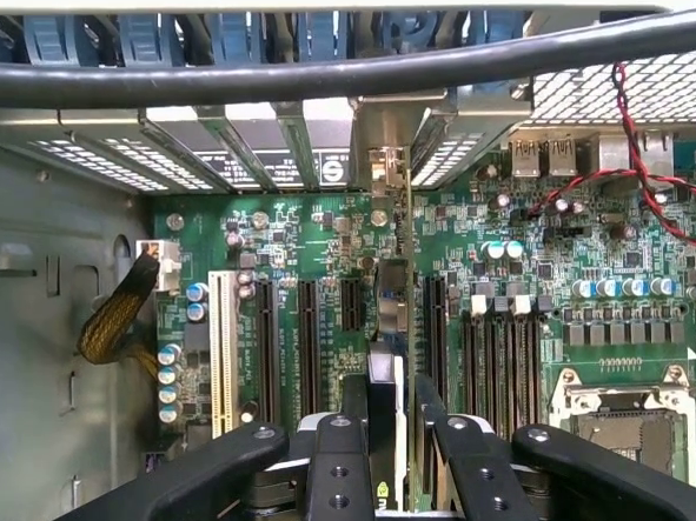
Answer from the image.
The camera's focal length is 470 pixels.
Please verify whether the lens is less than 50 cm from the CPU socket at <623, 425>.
Yep
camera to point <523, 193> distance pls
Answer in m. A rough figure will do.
~0.23 m
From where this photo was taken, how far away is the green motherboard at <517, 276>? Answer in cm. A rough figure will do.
~23 cm
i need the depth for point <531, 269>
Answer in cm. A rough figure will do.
~23 cm
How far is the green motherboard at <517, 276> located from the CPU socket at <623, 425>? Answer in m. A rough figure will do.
~0.09 m
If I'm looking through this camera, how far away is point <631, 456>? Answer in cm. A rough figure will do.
~23 cm
